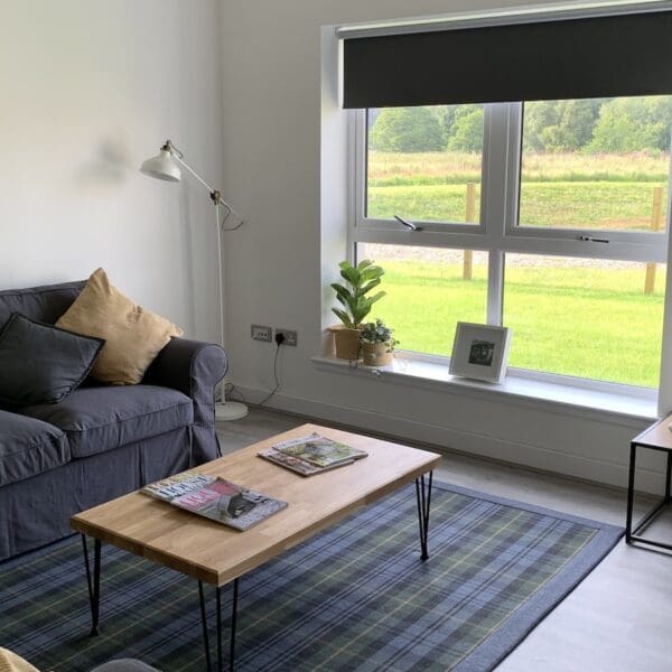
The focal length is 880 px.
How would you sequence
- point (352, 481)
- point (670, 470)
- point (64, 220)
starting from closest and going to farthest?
point (352, 481) < point (670, 470) < point (64, 220)

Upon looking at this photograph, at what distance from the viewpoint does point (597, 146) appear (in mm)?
3992

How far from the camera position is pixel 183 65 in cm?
470

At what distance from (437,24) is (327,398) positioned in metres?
2.00

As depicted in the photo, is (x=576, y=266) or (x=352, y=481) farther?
(x=576, y=266)

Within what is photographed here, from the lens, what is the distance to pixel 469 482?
393 centimetres

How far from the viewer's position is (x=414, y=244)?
4.61m

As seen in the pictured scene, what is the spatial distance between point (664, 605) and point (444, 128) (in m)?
2.55

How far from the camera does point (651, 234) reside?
3877 millimetres

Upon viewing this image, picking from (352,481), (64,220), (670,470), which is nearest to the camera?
(352,481)

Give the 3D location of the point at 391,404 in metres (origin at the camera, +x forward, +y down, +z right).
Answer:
(4.56, 0.36, 0.29)

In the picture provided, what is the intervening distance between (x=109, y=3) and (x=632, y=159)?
2580 millimetres

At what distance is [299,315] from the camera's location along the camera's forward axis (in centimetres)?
485

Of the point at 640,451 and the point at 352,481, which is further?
the point at 640,451

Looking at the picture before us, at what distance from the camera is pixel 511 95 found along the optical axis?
13.4 feet

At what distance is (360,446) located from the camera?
3209 millimetres

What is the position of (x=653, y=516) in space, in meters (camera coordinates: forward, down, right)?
(3.53, 0.72, 1.27)

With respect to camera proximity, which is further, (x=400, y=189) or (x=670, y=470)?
(x=400, y=189)

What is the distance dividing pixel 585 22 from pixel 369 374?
1965mm

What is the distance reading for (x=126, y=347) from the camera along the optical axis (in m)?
3.82

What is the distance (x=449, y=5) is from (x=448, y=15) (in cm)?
5

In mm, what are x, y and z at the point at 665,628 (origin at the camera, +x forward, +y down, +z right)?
(2707, 900, 1014)

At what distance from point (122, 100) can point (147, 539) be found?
269 centimetres
